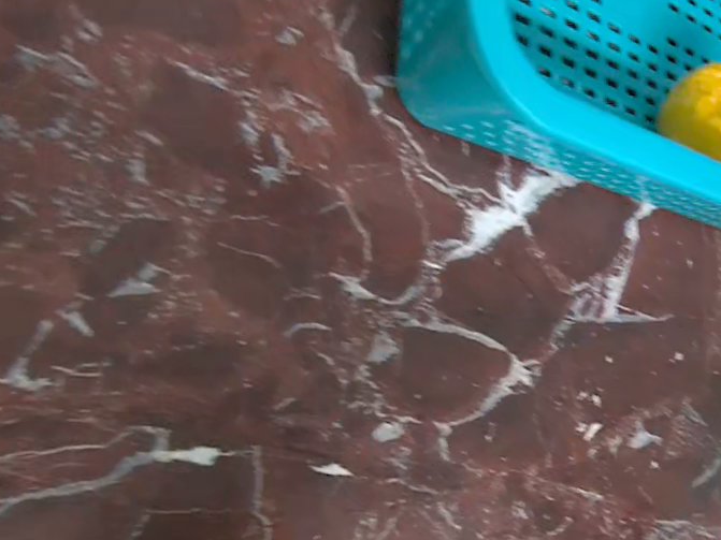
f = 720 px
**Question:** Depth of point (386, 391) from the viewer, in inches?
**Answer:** 11.6 in

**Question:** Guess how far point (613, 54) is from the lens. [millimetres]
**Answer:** 373 mm

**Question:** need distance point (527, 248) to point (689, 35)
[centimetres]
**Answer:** 17.3 cm

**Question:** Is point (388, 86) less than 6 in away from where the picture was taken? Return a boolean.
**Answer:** false

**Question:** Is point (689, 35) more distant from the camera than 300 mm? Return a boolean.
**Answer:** true

